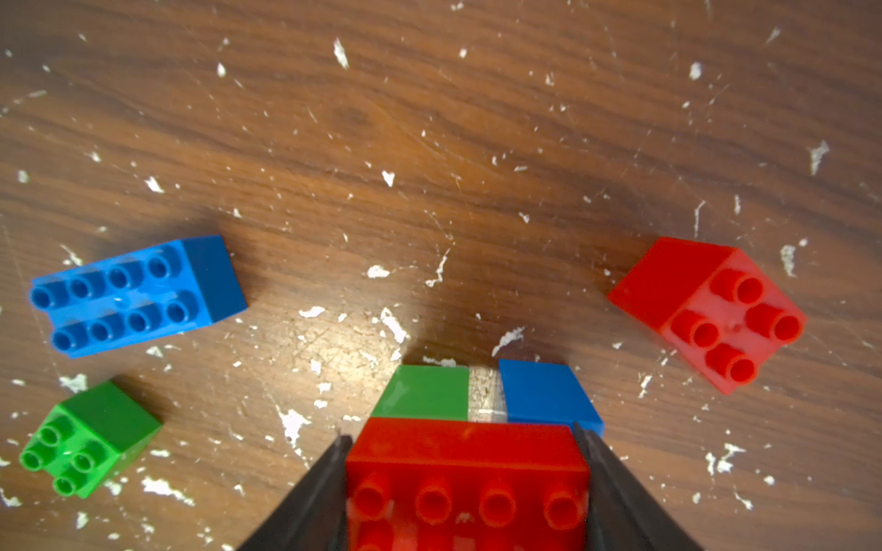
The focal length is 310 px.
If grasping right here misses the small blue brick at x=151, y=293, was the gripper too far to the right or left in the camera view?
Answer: right
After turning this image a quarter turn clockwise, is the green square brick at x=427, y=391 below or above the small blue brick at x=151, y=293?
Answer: below
